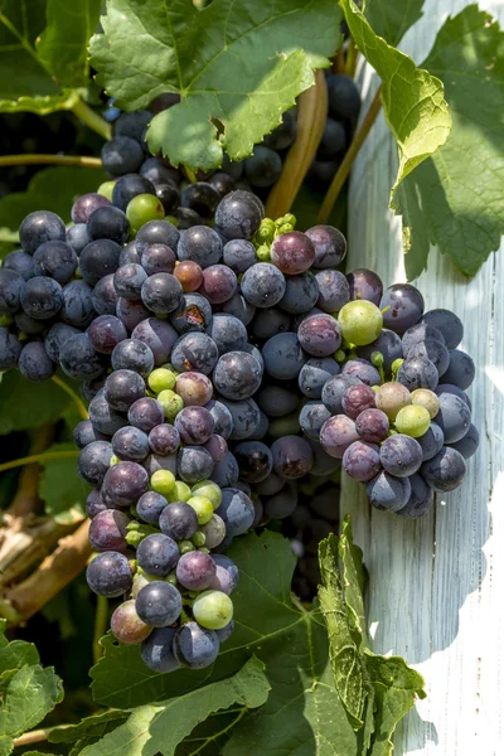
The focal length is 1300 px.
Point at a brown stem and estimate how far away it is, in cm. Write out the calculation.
Position in the image: (300, 148)
Edge pixels: (274, 218), (323, 71)
Apparent size = sqrt((323 - 274)^2 + (218 - 71)^2) = 155 px
Actual size: about 5.6 cm
Depth = focal length * actual size / apparent size = 1300 * 5.6 / 155 = 47.0 cm
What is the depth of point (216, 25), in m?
0.444
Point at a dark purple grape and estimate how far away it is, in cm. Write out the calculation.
Position in the image: (237, 376)
Edge pixels: (227, 398), (247, 354)
Apparent size = sqrt((247 - 227)^2 + (398 - 354)^2) = 48 px
Actual size: about 1.5 cm
Depth = focal length * actual size / apparent size = 1300 * 1.5 / 48 = 40.6 cm
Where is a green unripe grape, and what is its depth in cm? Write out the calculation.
Position in the image: (360, 321)
Edge pixels: (352, 301), (369, 343)
Apparent size = sqrt((369 - 352)^2 + (343 - 301)^2) = 45 px
Actual size: about 1.4 cm
Depth = focal length * actual size / apparent size = 1300 * 1.4 / 45 = 40.4 cm
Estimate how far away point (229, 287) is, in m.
0.402
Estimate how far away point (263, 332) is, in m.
0.416
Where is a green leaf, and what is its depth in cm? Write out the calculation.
Position in the image: (342, 635)
Edge pixels: (324, 539), (357, 728)
Apparent size = sqrt((357 - 324)^2 + (728 - 539)^2) = 192 px
Actual size: about 5.9 cm
Depth = focal length * actual size / apparent size = 1300 * 5.9 / 192 = 39.9 cm
